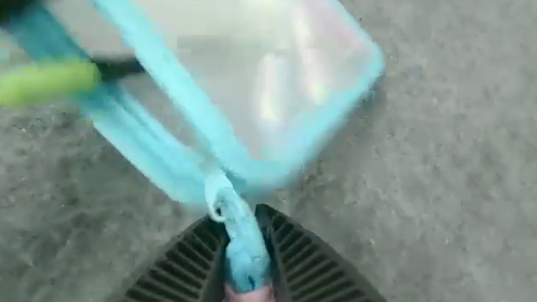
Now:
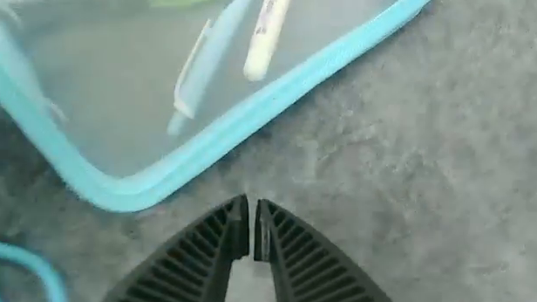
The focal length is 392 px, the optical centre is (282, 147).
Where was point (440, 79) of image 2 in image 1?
[382, 128]
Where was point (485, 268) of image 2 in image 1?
[449, 280]
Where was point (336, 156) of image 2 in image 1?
[306, 199]
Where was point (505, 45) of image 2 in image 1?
[430, 96]
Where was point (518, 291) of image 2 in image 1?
[483, 299]
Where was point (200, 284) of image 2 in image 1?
on the gripper
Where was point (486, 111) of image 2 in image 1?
[425, 148]
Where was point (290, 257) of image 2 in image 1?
on the gripper
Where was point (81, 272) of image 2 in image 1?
out of view
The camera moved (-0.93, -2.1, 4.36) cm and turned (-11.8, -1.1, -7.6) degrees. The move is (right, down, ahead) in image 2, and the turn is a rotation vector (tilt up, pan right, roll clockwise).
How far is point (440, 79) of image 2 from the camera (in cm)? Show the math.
In image 1: (382, 128)
Lens distortion: small
Corrected for the turn = (382, 128) rotated by (11.8, 1.1, 7.6) degrees = (400, 60)
Parallax in x = 400 − 440 = -40 px
Pixels from centre = 400 − 282 = 118 px
Depth = (focal length × move right − pixels from centre × move ahead) / parallax = (392 × (-0.93) − 118 × 4.36) / (-40) = (-364.56 − 514.48) / (-40) = -879.04 / (-40) = 22.0 cm
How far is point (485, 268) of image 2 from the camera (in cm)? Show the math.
In image 1: (449, 280)
Lens distortion: small
Corrected for the turn = (449, 280) rotated by (11.8, 1.1, 7.6) degrees = (436, 216)
Parallax in y = 216 − 268 = -52 px
Pixels from centre = 216 − 147 = 69 px
Depth = (focal length × move down − pixels from centre × move ahead) / parallax = (392 × (-2.1) − 69 × 4.36) / (-52) = (-823.2 − 300.84) / (-52) = -1124.04 / (-52) = 21.6 cm
